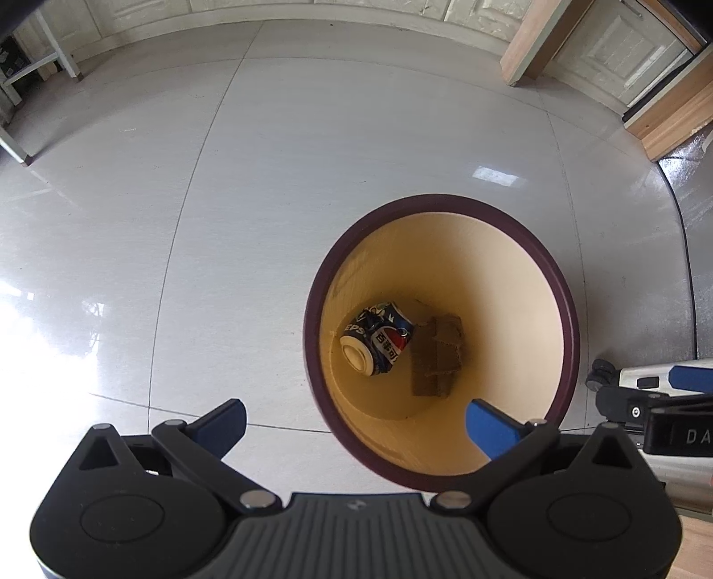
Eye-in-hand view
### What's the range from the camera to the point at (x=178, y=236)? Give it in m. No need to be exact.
Roughly 0.49 metres from the viewpoint.

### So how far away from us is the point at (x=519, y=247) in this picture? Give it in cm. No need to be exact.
That's 28 centimetres.

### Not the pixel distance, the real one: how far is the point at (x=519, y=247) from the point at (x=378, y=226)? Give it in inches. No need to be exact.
My estimate is 5 inches.

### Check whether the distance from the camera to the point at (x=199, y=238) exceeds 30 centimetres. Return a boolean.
true

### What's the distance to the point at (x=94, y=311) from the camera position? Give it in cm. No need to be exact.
Its depth is about 46 centimetres.

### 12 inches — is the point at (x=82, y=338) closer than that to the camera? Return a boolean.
false

